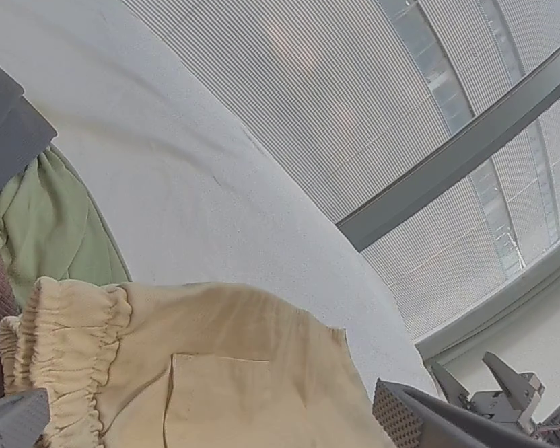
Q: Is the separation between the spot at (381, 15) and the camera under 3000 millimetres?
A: yes
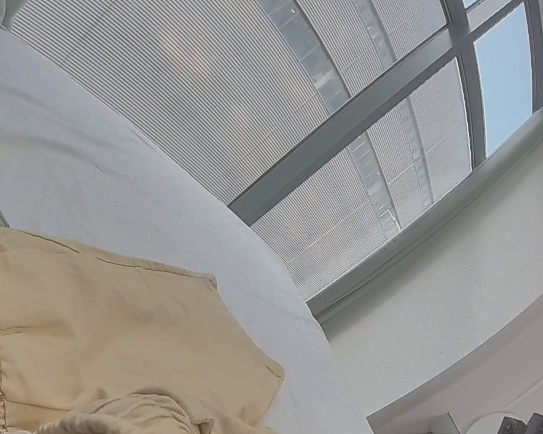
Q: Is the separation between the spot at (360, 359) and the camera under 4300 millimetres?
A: yes
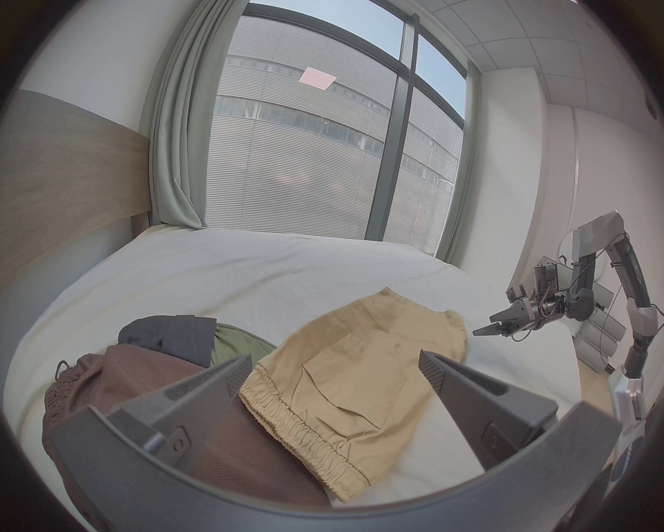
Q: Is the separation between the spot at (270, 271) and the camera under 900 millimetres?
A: yes
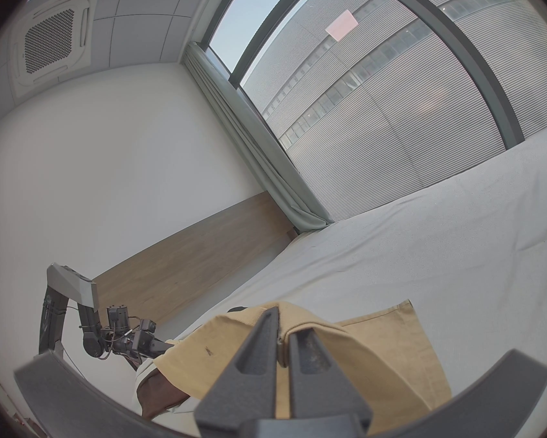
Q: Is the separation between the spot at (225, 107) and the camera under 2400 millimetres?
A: yes
